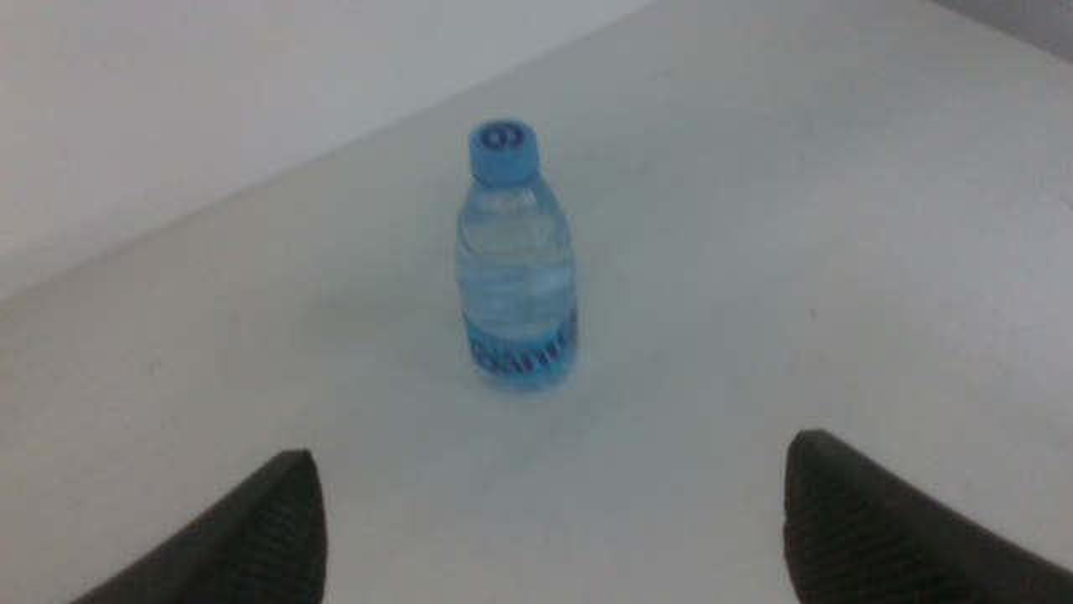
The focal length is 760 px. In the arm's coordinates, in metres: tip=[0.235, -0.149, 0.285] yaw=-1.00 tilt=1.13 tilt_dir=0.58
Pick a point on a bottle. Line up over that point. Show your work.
Bottle: at (515, 252)
Going straight down, the gripper lands: below the picture
Offset right in the picture ≈ -0.015 m
Offset up in the picture ≈ 0.189 m
Picture right, in the arm's axes = (cos(yaw), sin(yaw)) = (cos(-1.00), sin(-1.00)) = (0.540, -0.841)
Picture up, in the arm's axes = (-sin(yaw), cos(yaw)) = (0.841, 0.540)
Move = offset right × picture right + offset up × picture up = -0.015 × (0.540, -0.841) + 0.189 × (0.841, 0.540) = (0.151, 0.115) m
Target = tip + move = (0.235, -0.149) + (0.151, 0.115) = (0.386, -0.034) m
Distance to move = √(0.151² + 0.115²) = 0.190 m
Already lined up (within 0.02 m)? 0.190 ≥ 0.02, so no
